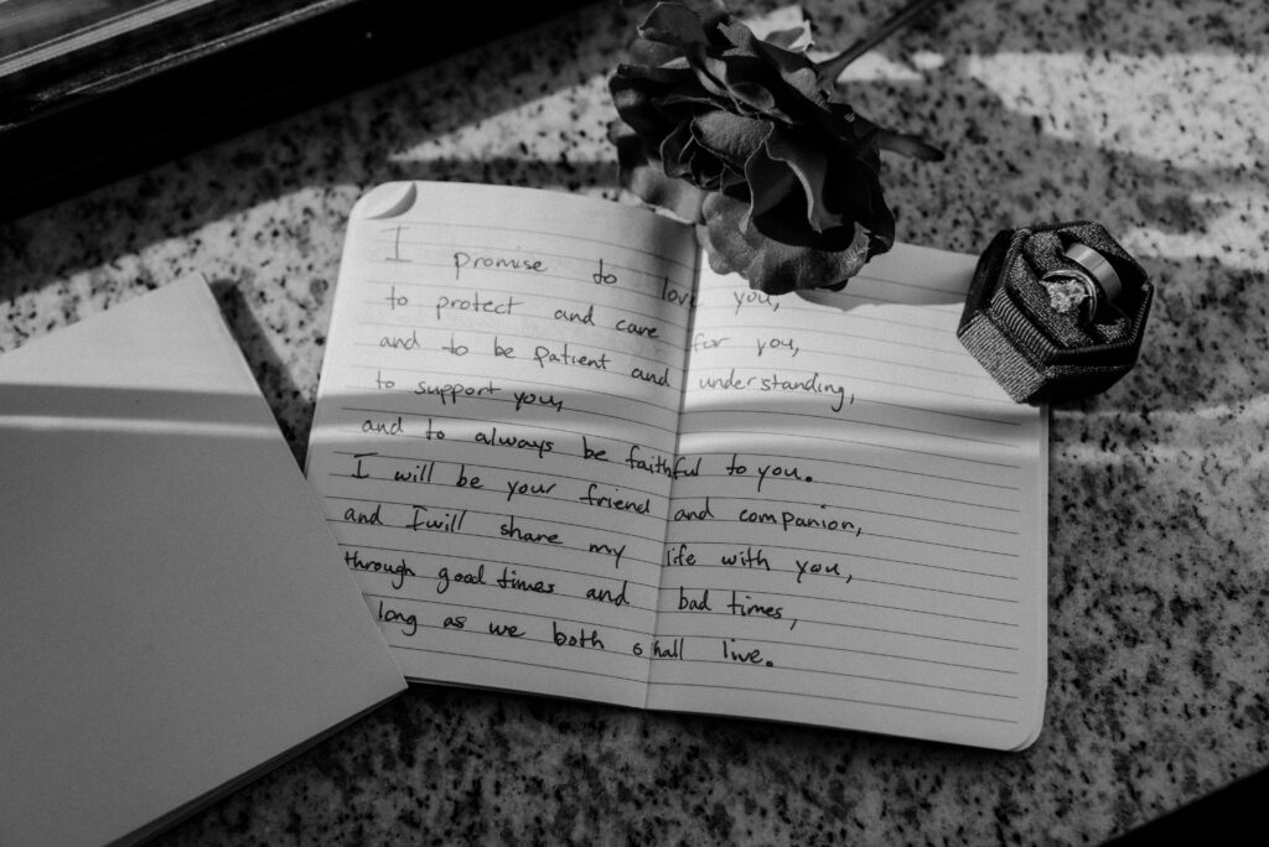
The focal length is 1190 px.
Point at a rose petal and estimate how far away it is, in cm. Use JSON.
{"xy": [773, 254], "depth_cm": 29.0}
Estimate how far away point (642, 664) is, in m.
0.30
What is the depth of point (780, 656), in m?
0.30
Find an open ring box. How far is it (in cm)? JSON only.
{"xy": [1044, 330], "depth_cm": 29.1}
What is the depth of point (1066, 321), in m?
0.29
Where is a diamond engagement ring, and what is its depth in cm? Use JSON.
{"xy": [1082, 282], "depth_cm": 29.0}
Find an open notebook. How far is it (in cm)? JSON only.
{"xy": [678, 472], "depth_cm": 31.0}
